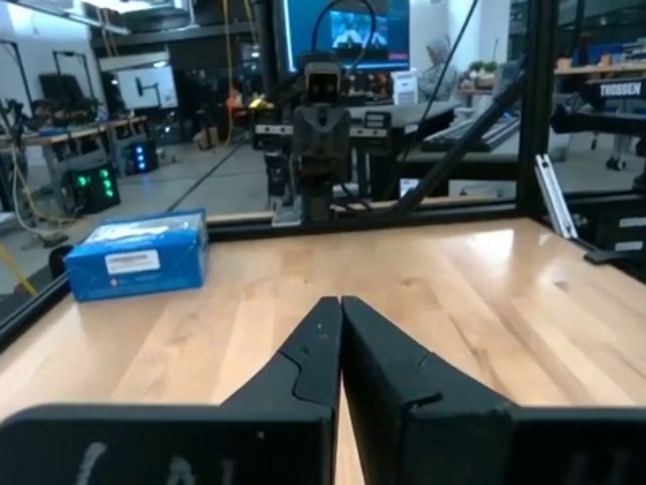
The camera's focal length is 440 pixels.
(1) Camera distance of pixel (86,26)?
Solution: 5.17 m
(2) How far away does pixel (505,275) sit from the point where this was shot?
Solution: 0.57 m
(3) dist pixel (369,41) to pixel (510,311)?
Solution: 1.07 m
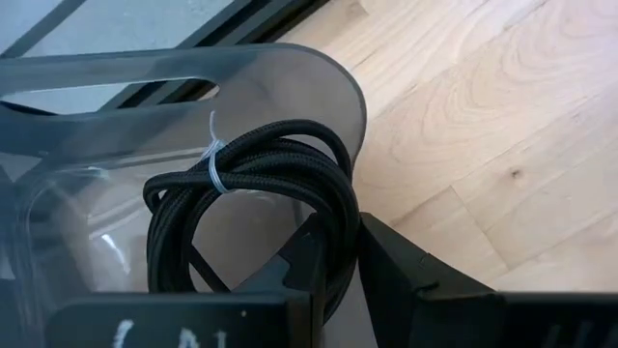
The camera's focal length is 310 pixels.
(4) Camera distance of pixel (53,278)?
Solution: 0.18 m
(5) How far away does pixel (331,147) sit from the point where this was shot?
Solution: 0.12 m
(6) dist pixel (214,235) to pixel (238,122)?
Solution: 0.07 m
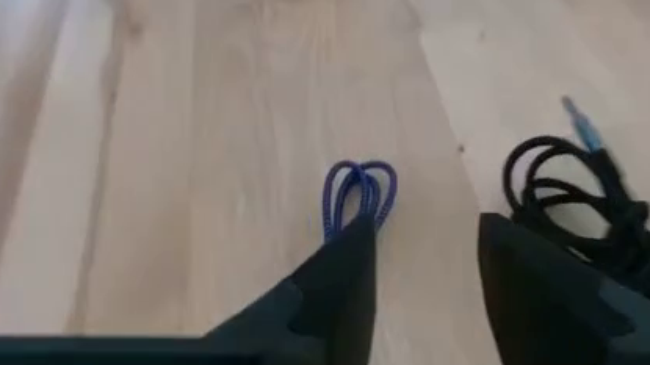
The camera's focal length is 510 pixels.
(7) Camera distance of pixel (105,317)?
Solution: 0.23 m
(8) How far away does pixel (306,281) sit from the point where this was shot?
Solution: 0.08 m
(9) dist pixel (105,317) to pixel (306,281)?
Solution: 0.19 m
